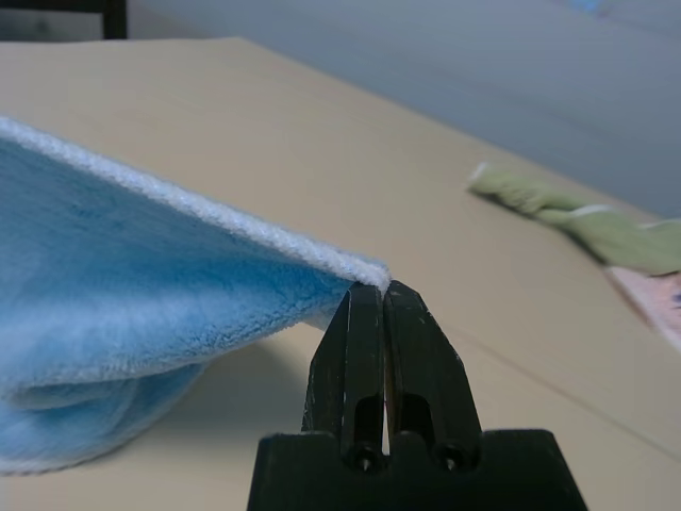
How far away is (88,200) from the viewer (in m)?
0.164

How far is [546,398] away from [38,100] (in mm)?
645

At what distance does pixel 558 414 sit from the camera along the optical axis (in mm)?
325

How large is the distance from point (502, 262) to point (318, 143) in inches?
12.67

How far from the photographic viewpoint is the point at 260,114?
67.6 centimetres

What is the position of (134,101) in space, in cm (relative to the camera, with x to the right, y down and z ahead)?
(-28.0, -21.7, 59.0)

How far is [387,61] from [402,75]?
0.184 ft

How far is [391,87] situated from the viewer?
113.7 centimetres

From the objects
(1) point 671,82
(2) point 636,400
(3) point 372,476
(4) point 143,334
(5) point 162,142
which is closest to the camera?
(3) point 372,476

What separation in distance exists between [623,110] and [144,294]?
1079 mm

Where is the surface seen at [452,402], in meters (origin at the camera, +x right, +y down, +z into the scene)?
(0.023, 0.028, 0.079)

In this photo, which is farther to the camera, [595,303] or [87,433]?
[595,303]

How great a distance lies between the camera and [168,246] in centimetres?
16.7

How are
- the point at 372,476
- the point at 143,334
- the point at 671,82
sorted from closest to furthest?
the point at 372,476 → the point at 143,334 → the point at 671,82

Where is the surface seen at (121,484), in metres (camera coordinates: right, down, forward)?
(-0.103, 0.113, 0.204)

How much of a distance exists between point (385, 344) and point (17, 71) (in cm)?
70.2

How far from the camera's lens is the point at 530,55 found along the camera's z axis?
0.952m

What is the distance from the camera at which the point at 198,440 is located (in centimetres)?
23.0

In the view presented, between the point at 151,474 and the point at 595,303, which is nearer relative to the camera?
the point at 151,474

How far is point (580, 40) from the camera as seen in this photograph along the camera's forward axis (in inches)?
35.46

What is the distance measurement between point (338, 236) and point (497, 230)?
24.3 cm

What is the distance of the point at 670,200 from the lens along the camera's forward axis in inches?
36.60

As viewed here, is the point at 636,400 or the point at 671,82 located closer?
the point at 636,400
